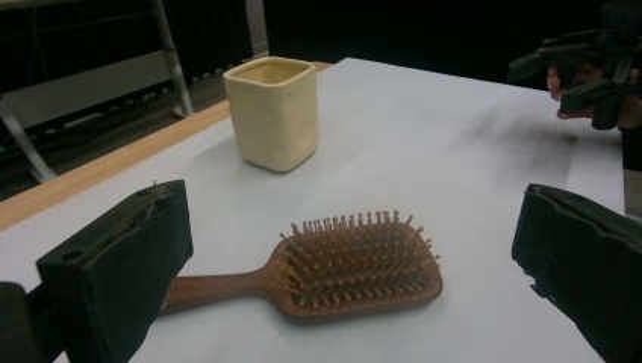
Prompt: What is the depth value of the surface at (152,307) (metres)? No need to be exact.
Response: 0.07 m

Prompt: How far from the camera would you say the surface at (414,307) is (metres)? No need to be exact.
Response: 0.25 m

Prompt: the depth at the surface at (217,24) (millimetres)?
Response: 2244 mm

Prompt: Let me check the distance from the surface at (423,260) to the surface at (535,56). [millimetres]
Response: 296 mm

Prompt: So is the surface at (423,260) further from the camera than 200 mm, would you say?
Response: yes

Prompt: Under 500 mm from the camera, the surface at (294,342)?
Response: yes

